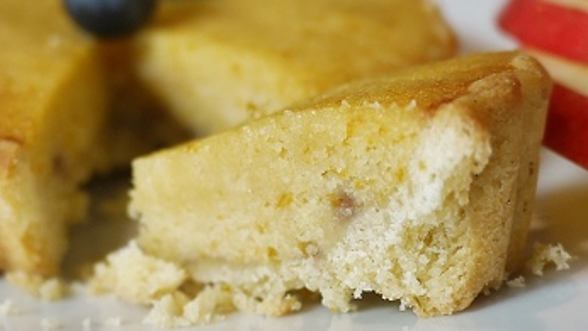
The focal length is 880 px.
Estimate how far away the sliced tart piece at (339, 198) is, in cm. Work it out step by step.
Opposite edges: (128, 209), (547, 104)
Real size ≈ 5.5 cm
Size in pixels = sqrt((547 - 128)^2 + (209 - 104)^2) = 432 px
Distance = focal length * real size / size in pixels = 880 * 5.5 / 432 = 11.2 cm
